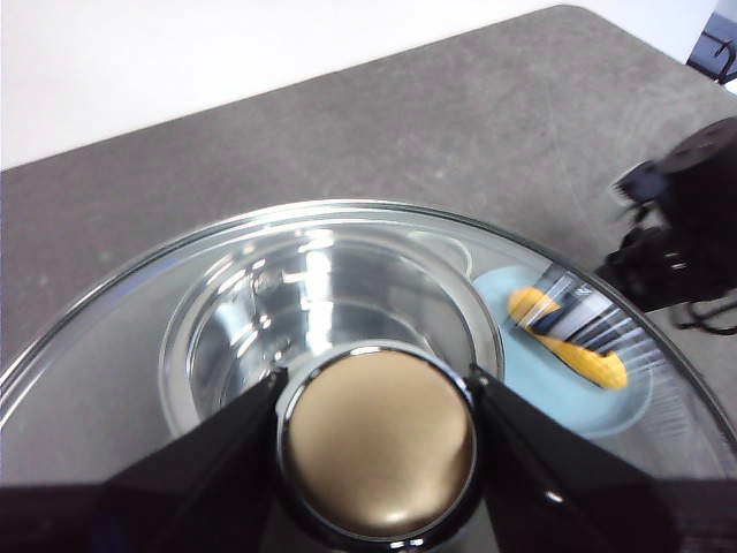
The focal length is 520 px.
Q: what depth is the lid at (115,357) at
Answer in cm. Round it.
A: 20 cm
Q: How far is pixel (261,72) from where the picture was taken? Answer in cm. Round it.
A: 78 cm
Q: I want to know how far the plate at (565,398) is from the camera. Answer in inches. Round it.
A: 19 in
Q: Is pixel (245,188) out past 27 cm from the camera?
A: yes
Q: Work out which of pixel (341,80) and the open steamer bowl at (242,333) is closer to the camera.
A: the open steamer bowl at (242,333)
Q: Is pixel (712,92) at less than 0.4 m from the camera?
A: no
